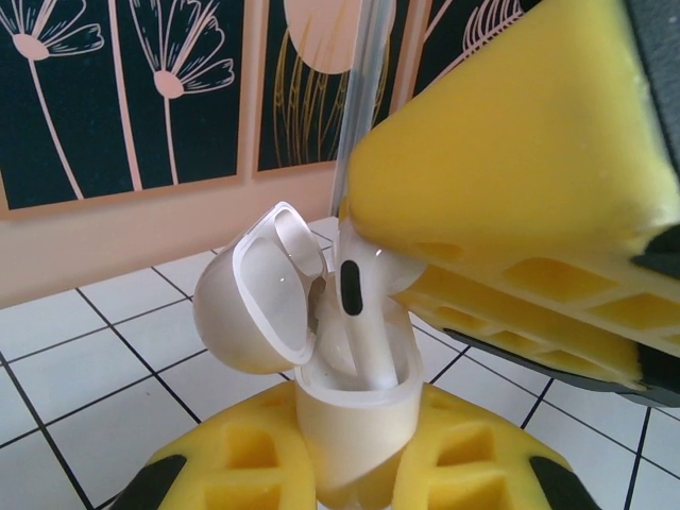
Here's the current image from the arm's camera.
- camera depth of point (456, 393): 466 mm
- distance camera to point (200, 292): 63 mm
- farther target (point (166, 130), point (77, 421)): point (166, 130)
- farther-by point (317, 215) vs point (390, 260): 817 mm
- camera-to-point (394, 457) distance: 65 mm
